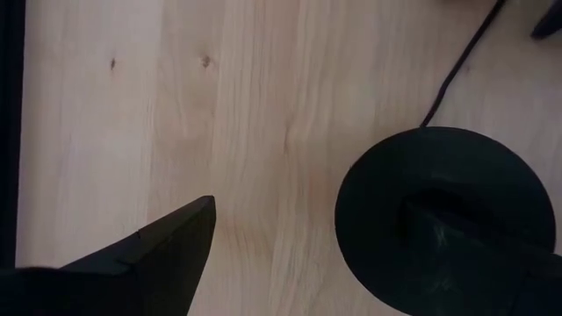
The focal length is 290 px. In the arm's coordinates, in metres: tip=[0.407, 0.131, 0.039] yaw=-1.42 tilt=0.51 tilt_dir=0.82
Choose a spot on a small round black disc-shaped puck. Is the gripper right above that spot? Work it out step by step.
Small round black disc-shaped puck: at (422, 262)
Going straight down, the gripper lands at: (328, 200)
Gap right in the image ≈ 0.039 m
Gap up in the image ≈ -0.014 m
Image right, in the arm's axes = (cos(yaw), sin(yaw)) = (cos(-1.42), sin(-1.42)) = (0.150, -0.989)
Image up, in the arm's axes = (-sin(yaw), cos(yaw)) = (0.989, 0.150)
Move = gap right × image right + gap up × image up = 0.039 × (0.150, -0.989) + (-0.014) × (0.989, 0.150) = (-0.008, -0.041) m
Target = tip + move = (0.407, 0.131) + (-0.008, -0.041) = (0.399, 0.090) m
Distance to move = √((-0.008)² + (-0.041)²) = 0.042 m
Lined up (within 0.02 m)? 0.042 ≥ 0.02, so no
